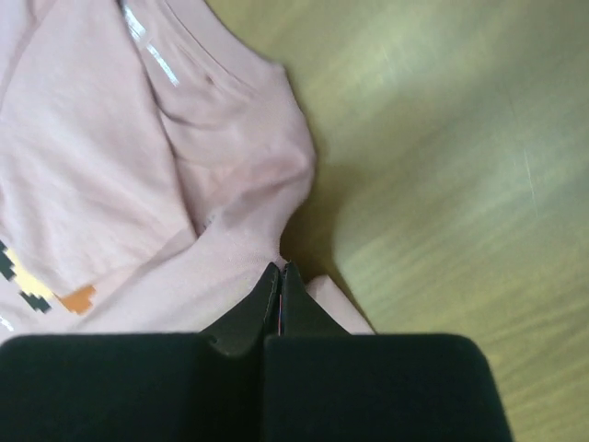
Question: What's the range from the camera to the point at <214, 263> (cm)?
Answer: 23.9 centimetres

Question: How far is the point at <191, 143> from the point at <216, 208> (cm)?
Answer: 4.4 centimetres

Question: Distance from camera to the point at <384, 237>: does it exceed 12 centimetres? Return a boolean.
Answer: True

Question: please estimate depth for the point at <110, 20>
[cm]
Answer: 21.2 centimetres

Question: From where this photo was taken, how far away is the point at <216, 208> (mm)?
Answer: 234 millimetres

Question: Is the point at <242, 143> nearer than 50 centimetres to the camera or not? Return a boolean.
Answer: True

